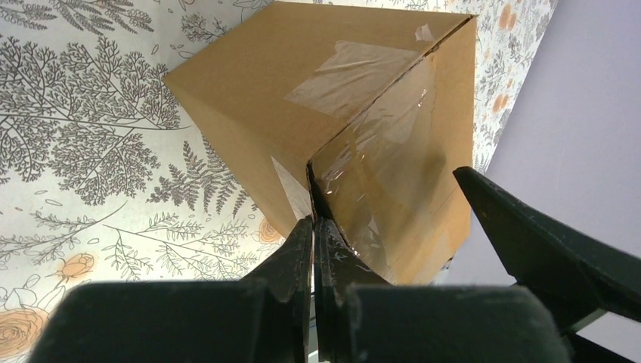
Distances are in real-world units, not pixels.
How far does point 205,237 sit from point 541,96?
0.791m

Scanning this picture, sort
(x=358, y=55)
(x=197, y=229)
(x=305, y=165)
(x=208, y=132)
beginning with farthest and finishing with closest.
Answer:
(x=197, y=229), (x=208, y=132), (x=358, y=55), (x=305, y=165)

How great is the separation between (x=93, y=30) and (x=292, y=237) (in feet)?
0.586

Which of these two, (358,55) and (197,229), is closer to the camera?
(358,55)

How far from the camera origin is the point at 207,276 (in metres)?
0.314

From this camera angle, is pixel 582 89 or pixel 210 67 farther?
pixel 582 89

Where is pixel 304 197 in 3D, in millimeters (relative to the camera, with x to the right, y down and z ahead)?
(-8, 6, 145)

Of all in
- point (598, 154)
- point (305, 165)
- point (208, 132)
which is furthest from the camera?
point (598, 154)

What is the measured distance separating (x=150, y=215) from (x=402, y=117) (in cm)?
20.7

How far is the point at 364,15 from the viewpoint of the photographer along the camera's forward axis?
0.589ft

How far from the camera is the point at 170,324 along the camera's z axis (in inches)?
1.21

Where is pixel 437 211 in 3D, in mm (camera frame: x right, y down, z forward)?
(75, 17, 211)

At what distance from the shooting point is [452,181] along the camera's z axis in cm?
20.8

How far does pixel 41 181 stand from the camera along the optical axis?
0.644 feet

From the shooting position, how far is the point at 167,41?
214 mm

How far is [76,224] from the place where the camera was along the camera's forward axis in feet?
0.716

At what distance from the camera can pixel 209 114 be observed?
18.0cm

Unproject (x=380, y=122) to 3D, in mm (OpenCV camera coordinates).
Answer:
(25, -26, 137)

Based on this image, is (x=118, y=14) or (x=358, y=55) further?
(x=118, y=14)

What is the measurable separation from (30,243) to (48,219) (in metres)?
0.018

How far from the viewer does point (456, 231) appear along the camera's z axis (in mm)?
249

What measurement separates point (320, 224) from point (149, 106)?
0.543ft

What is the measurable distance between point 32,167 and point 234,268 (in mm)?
191
